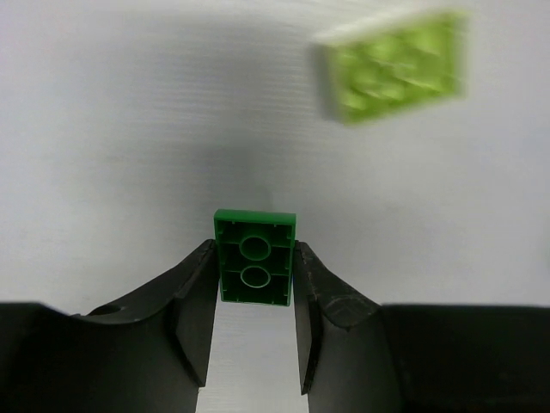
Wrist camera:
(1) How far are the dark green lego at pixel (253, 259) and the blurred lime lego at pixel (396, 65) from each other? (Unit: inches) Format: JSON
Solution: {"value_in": 3.7}
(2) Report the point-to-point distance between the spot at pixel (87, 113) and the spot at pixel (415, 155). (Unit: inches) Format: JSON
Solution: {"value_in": 6.3}
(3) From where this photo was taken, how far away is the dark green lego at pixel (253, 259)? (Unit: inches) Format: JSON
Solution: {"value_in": 5.4}
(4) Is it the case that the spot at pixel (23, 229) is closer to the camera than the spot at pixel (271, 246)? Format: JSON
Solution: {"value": false}
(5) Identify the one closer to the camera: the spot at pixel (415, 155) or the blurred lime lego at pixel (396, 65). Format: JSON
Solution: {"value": "blurred lime lego at pixel (396, 65)"}
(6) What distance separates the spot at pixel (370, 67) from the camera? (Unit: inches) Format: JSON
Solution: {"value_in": 5.1}
